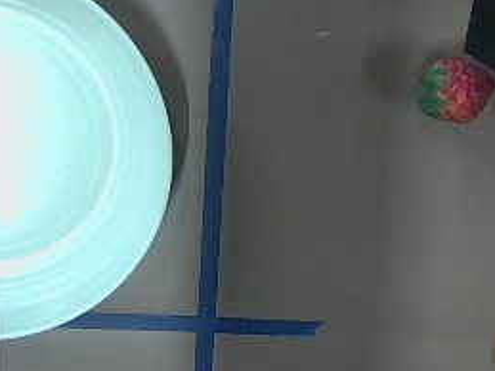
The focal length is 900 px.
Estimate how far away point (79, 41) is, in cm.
43.0
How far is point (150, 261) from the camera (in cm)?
47.6
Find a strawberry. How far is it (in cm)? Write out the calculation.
Position in the image: (455, 87)
Endpoints: (419, 89), (494, 89)
Size in the image = 494 - 419 = 75 px
Real size ≈ 3.5 cm
Distance from the camera = focal length * real size / size in the image = 900 * 3.5 / 75 = 42.0 cm
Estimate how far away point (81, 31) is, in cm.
42.7
